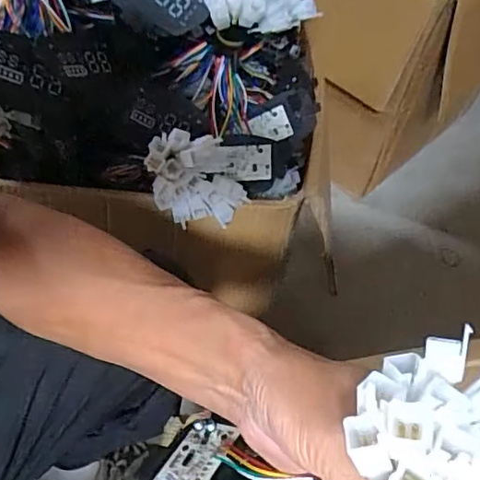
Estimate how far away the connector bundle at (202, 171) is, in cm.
54.4
